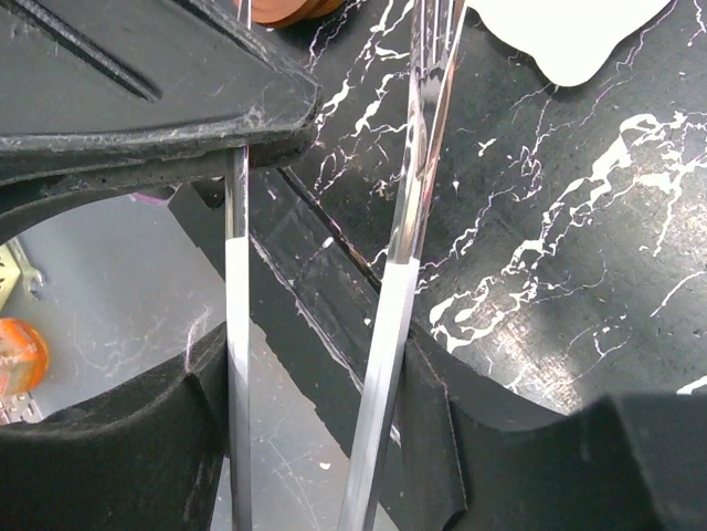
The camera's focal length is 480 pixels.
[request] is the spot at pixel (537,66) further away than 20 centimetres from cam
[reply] Yep.
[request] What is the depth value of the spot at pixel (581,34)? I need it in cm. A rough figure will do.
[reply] The spot at pixel (581,34) sits about 31 centimetres away.
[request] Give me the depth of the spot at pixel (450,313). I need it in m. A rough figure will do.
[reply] The depth is 0.37 metres.
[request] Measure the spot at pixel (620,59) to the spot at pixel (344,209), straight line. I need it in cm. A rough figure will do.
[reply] Close to 23 centimetres.
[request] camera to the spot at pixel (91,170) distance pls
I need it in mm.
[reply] It's roughly 114 millimetres from the lens.
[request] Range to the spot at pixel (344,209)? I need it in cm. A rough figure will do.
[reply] About 41 centimetres from the camera.
